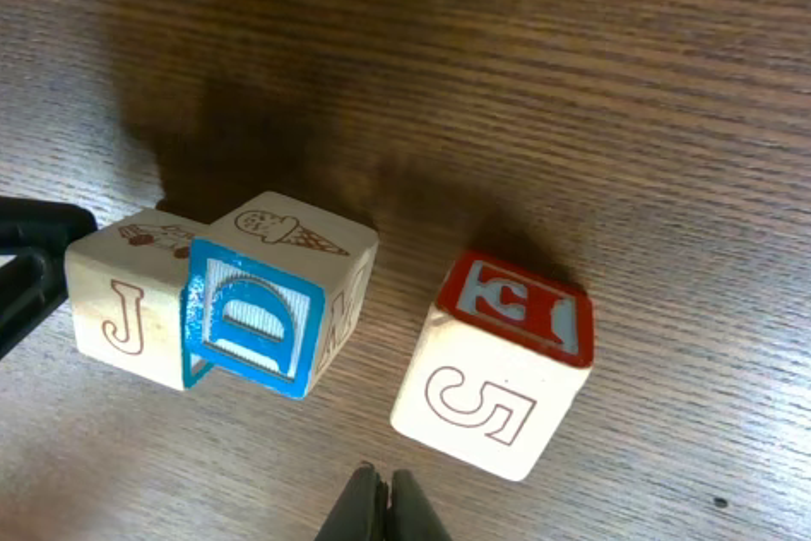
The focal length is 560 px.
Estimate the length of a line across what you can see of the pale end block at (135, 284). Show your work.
Real span ≈ 3.9 cm
Edge pixels: (135, 215), (137, 374)
Apparent span = √((137 − 135)² + (374 − 215)²) = 159 px
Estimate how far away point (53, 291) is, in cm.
13.2
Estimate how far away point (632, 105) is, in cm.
10.1
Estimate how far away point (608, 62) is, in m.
0.099
